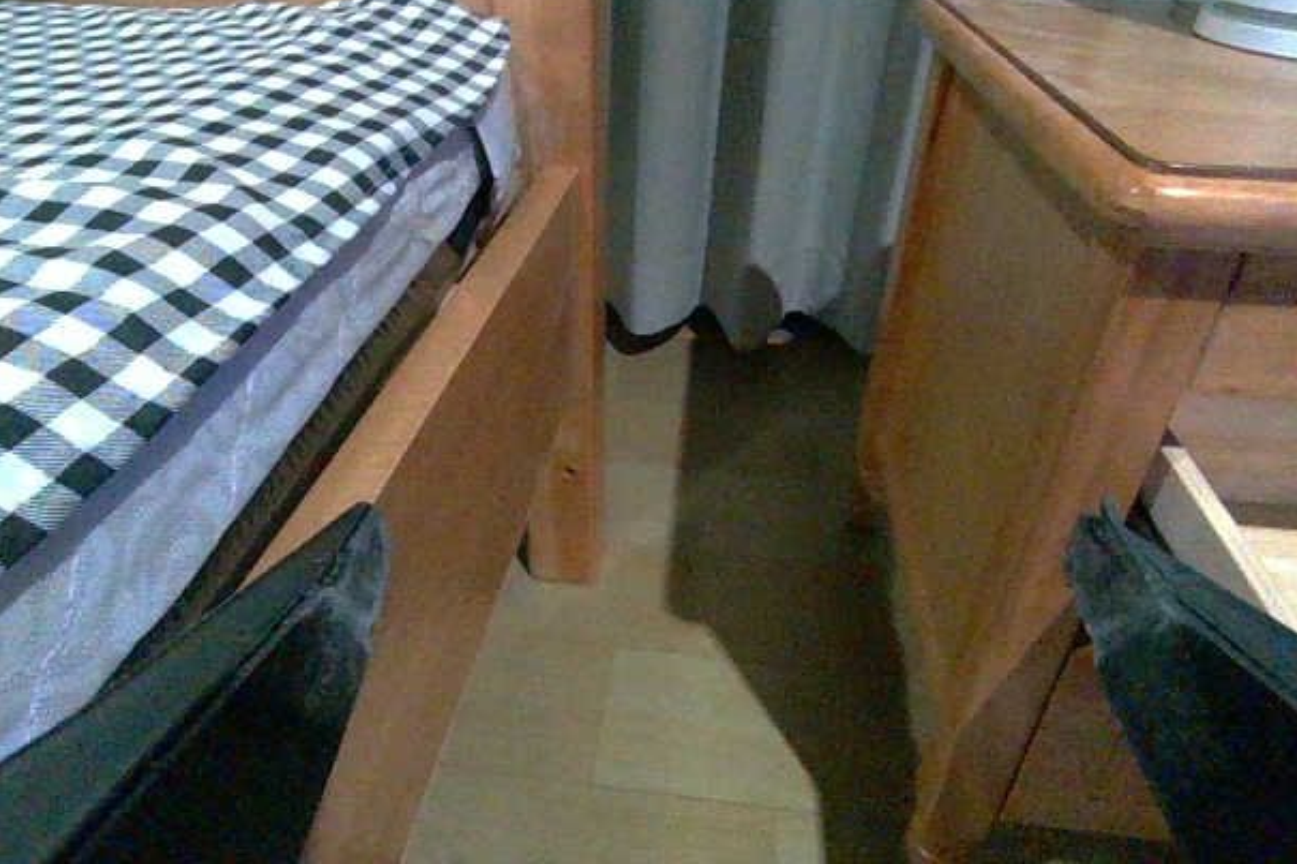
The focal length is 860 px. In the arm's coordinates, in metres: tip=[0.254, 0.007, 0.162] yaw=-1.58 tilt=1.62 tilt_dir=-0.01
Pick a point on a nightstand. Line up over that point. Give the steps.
Nightstand: pixel (1077, 374)
Going straight down, the gripper lands: below the image
Offset right in the image: about 0.177 m
Offset up in the image: about 0.233 m
Image right, in the arm's axes = (cos(yaw), sin(yaw)) = (cos(-1.58), sin(-1.58)) = (-0.009, -1.000)
Image up, in the arm's axes = (-sin(yaw), cos(yaw)) = (1.000, -0.009)
Move = offset right * image right + offset up * image up = 0.177 * (-0.009, -1.000) + 0.233 * (1.000, -0.009) = (0.231, -0.179) m
Target = tip + move = (0.254, 0.007) + (0.231, -0.179) = (0.485, -0.172) m
Length of the move = sqrt(0.231^2 + (-0.179)^2) = 0.292 m
Lined up to begin with (within 0.02 m)? 0.292 >= 0.02, so no
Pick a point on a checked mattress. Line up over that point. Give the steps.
Checked mattress: pixel (179, 221)
Going straight down, the gripper lands: below the image
Offset right in the image: about -0.138 m
Offset up in the image: about 0.150 m
Image right, in the arm's axes = (cos(yaw), sin(yaw)) = (cos(-1.58), sin(-1.58)) = (-0.009, -1.000)
Image up, in the arm's axes = (-sin(yaw), cos(yaw)) = (1.000, -0.009)
Move = offset right * image right + offset up * image up = -0.138 * (-0.009, -1.000) + 0.150 * (1.000, -0.009) = (0.151, 0.137) m
Target = tip + move = (0.254, 0.007) + (0.151, 0.137) = (0.405, 0.144) m
Length of the move = sqrt(0.151^2 + 0.137^2) = 0.204 m
Lined up to begin with (within 0.02 m)? 0.204 >= 0.02, so no
